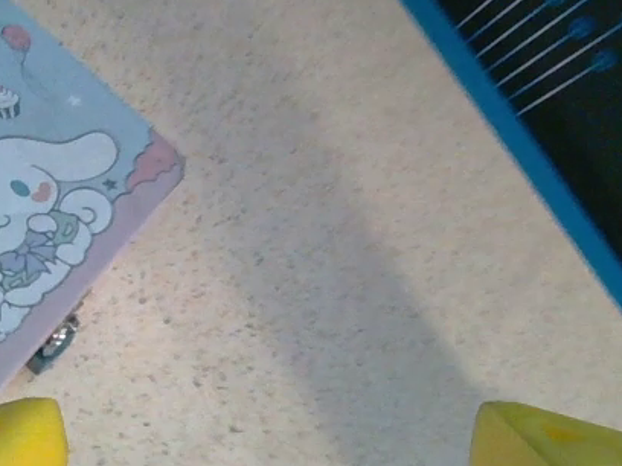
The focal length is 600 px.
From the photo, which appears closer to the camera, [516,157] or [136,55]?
[136,55]

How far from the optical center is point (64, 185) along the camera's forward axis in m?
0.23

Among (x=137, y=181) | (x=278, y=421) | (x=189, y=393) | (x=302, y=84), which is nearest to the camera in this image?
(x=137, y=181)

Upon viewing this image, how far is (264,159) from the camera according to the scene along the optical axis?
403 millimetres

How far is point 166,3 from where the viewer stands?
1.327 feet

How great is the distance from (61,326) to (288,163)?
0.21 m

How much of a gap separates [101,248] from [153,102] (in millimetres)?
161

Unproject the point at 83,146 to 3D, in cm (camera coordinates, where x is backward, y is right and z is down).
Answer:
(-24.5, -9.7, -3.7)

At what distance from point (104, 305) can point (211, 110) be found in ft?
0.51

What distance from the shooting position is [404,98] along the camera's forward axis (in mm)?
518

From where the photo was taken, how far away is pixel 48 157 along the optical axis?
234 millimetres

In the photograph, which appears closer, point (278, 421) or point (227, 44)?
point (278, 421)

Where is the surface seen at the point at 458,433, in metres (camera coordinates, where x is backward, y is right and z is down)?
(-0.408, 0.097, 0.133)

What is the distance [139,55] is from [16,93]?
15.0 cm

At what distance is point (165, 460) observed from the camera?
0.958ft

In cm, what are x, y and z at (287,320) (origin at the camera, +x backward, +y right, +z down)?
(-36.4, -1.5, 5.3)

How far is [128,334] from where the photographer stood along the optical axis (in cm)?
30.4

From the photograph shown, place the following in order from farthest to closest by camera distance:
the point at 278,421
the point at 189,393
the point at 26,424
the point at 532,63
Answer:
the point at 532,63, the point at 278,421, the point at 189,393, the point at 26,424

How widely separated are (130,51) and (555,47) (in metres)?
0.41

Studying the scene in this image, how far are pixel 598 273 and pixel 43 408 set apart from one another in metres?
0.62

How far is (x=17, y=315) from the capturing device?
206 millimetres

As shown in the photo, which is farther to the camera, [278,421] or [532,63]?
[532,63]

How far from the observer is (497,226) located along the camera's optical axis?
1.716 feet
